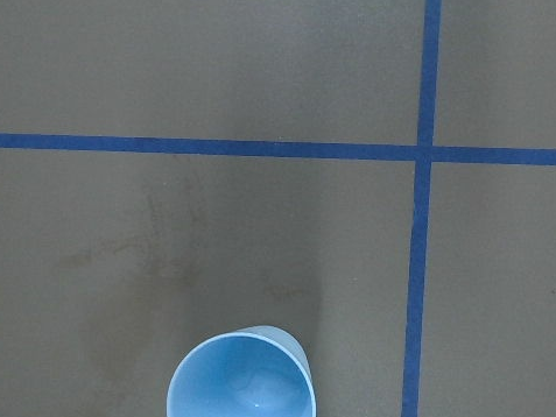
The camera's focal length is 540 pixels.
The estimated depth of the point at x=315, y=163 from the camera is 0.35 m.
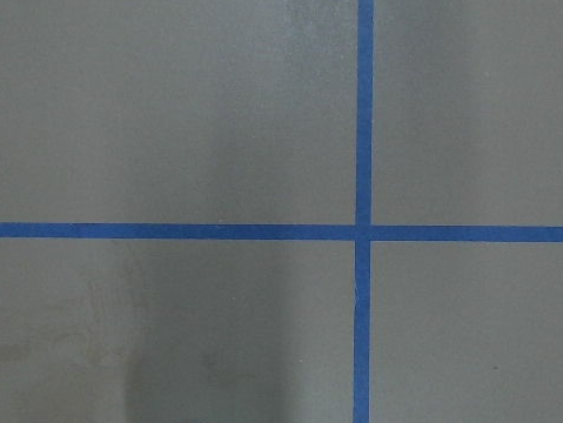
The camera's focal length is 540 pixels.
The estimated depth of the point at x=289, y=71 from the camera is 0.36 m.
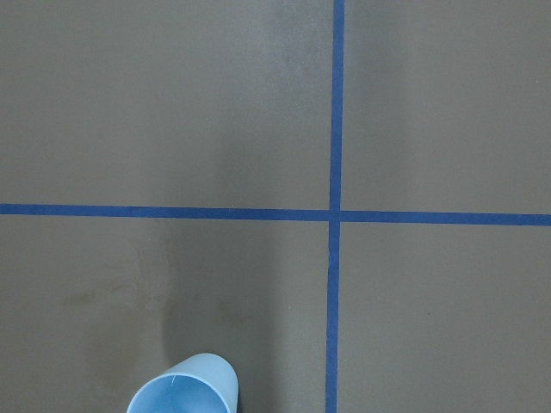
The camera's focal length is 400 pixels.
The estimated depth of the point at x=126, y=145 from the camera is 0.37 m.
